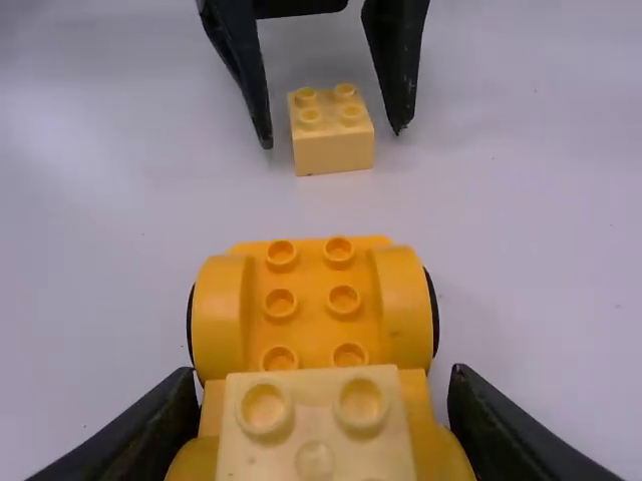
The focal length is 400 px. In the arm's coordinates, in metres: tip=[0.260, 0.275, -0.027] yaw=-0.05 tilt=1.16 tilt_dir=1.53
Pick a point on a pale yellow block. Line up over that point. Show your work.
Pale yellow block: pixel (315, 430)
Where the gripper would land: (325, 389)
Offset right in the image ≈ -0.001 m
Offset up in the image ≈ -0.016 m
Image right, in the arm's axes = (cos(yaw), sin(yaw)) = (cos(-0.05), sin(-0.05)) = (0.999, -0.050)
Image up, in the arm's axes = (-sin(yaw), cos(yaw)) = (0.050, 0.999)
Move = offset right × image right + offset up × image up = -0.001 × (0.999, -0.050) + (-0.016) × (0.050, 0.999) = (-0.002, -0.016) m
Target = tip + move = (0.260, 0.275) + (-0.002, -0.016) = (0.258, 0.259) m
Length of the move = √((-0.002)² + (-0.016)²) = 0.016 m
Lined up already (within 0.02 m)? 0.016 < 0.02, so yes
